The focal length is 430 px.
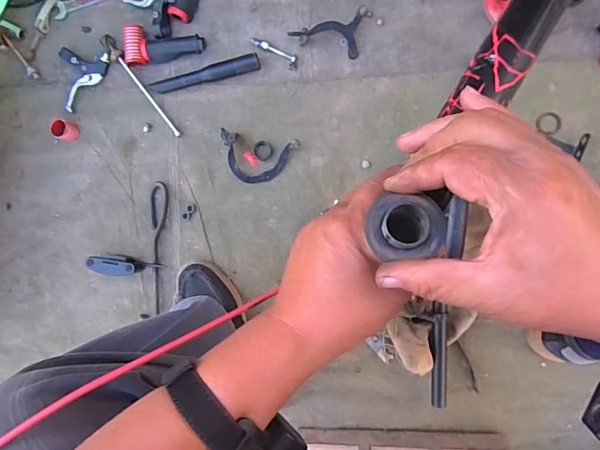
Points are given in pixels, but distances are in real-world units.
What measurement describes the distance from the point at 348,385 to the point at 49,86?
72.3cm

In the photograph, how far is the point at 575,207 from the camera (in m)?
0.201

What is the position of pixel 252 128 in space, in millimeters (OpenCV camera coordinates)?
(-80, -161, 714)

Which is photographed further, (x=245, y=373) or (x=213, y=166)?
(x=213, y=166)

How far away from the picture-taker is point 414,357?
2.129ft

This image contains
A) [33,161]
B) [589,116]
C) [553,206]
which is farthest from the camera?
[33,161]

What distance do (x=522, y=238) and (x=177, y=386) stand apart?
0.209 meters

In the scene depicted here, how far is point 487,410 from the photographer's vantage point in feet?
2.246

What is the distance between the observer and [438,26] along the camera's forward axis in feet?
2.218

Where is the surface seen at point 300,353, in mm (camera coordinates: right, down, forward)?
(0, 79, 264)

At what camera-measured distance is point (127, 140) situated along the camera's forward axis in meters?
0.731

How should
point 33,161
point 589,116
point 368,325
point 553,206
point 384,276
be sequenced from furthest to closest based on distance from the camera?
point 33,161, point 589,116, point 368,325, point 384,276, point 553,206

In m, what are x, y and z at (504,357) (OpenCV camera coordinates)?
(0.306, 0.198, 0.666)

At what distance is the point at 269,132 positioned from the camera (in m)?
0.712

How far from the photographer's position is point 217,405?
0.251m

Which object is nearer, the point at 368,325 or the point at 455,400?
the point at 368,325

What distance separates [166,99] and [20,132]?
27.5 centimetres

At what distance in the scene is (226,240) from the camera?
72.7 centimetres

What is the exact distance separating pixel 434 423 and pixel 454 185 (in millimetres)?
601

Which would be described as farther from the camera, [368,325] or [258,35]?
[258,35]

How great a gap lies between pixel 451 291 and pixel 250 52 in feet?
1.935

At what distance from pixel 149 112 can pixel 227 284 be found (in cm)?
32.0

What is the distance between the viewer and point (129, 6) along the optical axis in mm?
706
